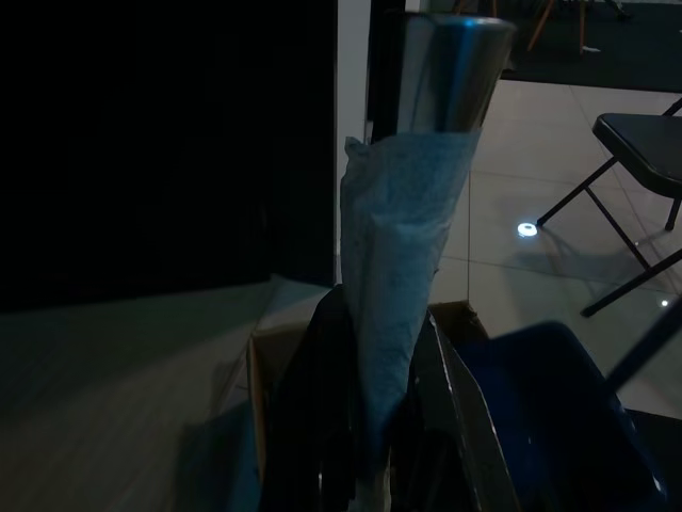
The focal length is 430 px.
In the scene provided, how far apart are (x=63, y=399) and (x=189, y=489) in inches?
13.99

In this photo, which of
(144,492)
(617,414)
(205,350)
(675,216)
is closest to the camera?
(617,414)

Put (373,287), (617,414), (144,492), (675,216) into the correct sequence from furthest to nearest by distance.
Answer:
(675,216), (144,492), (617,414), (373,287)

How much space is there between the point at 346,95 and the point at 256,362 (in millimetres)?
613

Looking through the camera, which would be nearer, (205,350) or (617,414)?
(617,414)

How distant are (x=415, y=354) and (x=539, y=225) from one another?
148.1 centimetres

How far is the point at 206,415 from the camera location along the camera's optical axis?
89.3cm

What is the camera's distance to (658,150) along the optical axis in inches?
38.70

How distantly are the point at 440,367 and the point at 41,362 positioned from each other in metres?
1.172

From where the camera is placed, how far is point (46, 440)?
856 millimetres

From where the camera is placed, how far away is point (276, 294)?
1.154 m

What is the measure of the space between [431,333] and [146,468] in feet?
3.050

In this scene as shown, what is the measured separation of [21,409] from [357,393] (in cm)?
110.9

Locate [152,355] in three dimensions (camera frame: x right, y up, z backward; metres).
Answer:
(-0.434, -0.228, -0.995)

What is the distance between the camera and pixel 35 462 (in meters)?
0.831

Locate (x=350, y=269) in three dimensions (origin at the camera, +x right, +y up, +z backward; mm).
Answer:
(2, -2, -68)

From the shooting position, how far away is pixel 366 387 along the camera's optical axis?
0.069 meters

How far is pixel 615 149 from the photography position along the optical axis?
1.044 metres

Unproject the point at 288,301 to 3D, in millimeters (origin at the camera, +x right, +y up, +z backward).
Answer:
(-134, -115, -1134)

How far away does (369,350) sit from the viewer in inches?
2.62

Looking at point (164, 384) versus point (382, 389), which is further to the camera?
point (164, 384)

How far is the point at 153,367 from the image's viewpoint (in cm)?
97.3

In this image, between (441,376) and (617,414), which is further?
(617,414)
